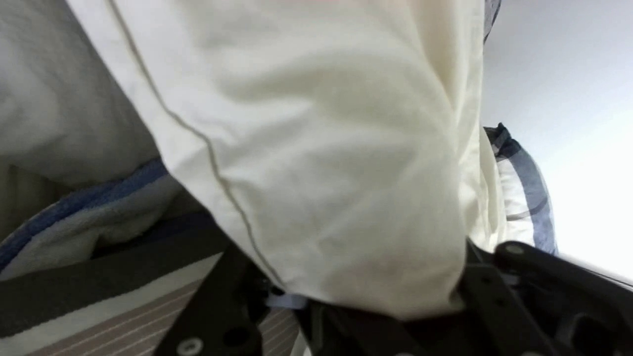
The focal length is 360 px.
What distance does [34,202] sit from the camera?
204mm

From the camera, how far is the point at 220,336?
8.4 cm

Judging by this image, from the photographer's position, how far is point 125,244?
25.7 cm

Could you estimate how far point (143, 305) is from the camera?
20.2 centimetres

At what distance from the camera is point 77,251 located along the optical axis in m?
0.223

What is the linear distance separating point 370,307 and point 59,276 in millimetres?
190

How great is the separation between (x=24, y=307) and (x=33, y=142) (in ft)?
0.269

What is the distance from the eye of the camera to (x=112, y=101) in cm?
19.7

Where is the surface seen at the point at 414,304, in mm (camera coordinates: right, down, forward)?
(25, 33, 96)

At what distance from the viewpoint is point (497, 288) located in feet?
0.309

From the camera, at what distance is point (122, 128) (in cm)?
20.8

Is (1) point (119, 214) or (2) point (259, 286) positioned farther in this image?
(1) point (119, 214)

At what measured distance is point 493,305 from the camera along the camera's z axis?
0.291ft

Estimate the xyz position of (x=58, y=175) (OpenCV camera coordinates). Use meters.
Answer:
(-0.148, -0.003, 0.207)

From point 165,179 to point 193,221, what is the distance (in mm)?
57

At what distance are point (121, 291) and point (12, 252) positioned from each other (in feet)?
0.190

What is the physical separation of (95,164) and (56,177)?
0.021 metres

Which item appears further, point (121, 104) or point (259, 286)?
point (121, 104)

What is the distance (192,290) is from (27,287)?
82 millimetres

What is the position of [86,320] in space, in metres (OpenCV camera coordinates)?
(-0.117, 0.071, 0.183)

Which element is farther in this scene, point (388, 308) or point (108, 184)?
point (108, 184)
